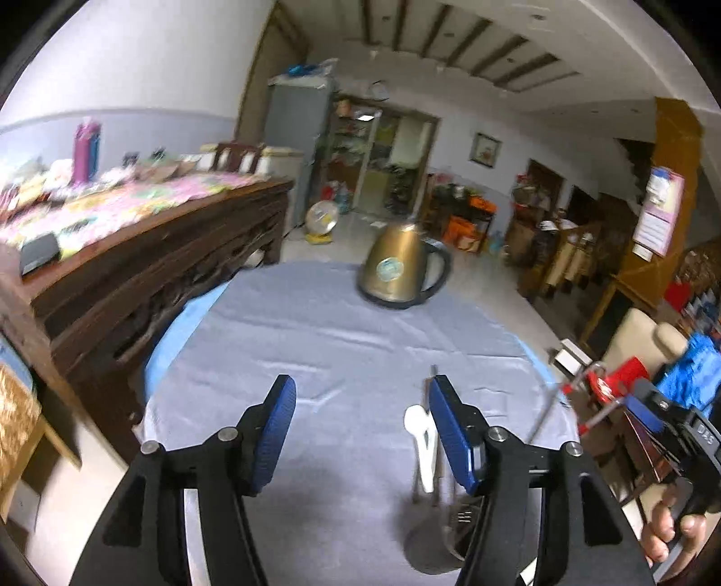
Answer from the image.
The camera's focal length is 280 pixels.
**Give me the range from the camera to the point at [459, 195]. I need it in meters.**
Around 3.737 m

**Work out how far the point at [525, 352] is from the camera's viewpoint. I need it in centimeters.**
Around 66.0 cm

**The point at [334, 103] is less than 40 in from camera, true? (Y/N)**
N

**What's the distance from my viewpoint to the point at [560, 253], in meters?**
Around 2.638 m

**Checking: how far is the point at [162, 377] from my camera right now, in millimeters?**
Around 330 mm

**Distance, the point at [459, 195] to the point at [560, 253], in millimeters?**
Around 1768 mm

